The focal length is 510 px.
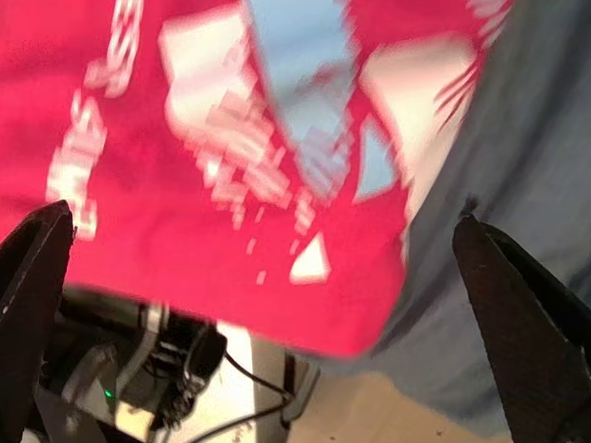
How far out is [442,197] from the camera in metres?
0.179

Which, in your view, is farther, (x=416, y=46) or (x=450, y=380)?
(x=450, y=380)

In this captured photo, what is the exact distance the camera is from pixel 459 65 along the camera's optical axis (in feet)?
0.428

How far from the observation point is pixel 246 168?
0.141 m

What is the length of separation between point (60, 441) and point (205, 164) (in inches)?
10.83

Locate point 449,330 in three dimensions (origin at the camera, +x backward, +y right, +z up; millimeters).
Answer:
(-190, 54, -39)

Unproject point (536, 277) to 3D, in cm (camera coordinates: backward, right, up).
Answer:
(-10.2, 4.4, -1.1)

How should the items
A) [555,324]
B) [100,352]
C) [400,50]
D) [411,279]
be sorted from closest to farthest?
[555,324], [400,50], [411,279], [100,352]

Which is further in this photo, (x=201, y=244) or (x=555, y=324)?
(x=201, y=244)

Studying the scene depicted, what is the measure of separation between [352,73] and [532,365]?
7.6 cm

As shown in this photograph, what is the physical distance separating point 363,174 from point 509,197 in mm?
57

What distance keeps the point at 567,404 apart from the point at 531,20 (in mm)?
108

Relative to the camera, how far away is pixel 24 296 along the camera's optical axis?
0.083 meters

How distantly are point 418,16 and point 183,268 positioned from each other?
0.099 metres

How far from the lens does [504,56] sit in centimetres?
15.7

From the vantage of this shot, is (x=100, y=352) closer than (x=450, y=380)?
No

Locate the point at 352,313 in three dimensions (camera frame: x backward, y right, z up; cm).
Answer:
(-17.5, 1.8, -3.1)

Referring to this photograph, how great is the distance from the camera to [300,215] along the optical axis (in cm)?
14.8

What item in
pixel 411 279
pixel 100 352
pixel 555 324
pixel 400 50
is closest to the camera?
pixel 555 324

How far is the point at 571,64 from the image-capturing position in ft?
0.506

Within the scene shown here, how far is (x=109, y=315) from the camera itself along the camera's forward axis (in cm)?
68.8

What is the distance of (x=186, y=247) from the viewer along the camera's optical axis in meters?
0.159

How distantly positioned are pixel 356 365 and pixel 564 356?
12.6 centimetres
